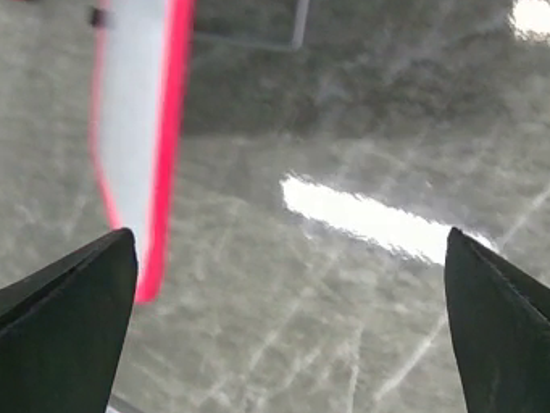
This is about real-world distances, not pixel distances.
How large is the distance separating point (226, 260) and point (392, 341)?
0.13 m

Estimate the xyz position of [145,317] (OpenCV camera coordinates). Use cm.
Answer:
(-10.1, 8.6, 51.2)

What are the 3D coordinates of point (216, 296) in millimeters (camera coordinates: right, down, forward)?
(-42, 64, 469)

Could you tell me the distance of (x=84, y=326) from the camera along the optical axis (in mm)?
120

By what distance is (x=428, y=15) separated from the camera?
35.3 centimetres

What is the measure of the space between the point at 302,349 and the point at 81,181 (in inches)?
9.11

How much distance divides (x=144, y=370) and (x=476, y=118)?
331 mm

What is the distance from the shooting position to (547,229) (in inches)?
13.26

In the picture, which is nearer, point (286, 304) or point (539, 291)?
point (539, 291)

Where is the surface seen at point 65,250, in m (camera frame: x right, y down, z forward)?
(-0.178, 0.037, 0.553)

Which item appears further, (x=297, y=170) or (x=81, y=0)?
(x=81, y=0)

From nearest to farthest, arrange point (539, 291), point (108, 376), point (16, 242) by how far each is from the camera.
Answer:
point (539, 291) < point (108, 376) < point (16, 242)

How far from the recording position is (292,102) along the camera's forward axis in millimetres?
410

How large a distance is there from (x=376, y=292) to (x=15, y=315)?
0.32 meters

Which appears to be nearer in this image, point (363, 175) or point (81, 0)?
point (363, 175)

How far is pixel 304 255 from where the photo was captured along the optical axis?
0.42m

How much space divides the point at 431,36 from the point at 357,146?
0.08m

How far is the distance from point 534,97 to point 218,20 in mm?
216

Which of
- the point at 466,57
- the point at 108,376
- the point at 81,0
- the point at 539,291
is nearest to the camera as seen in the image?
the point at 539,291

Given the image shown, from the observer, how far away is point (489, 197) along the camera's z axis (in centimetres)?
35.1

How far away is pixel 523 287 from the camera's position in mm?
106

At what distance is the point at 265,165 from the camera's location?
0.43 m

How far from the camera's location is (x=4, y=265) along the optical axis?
60.2cm
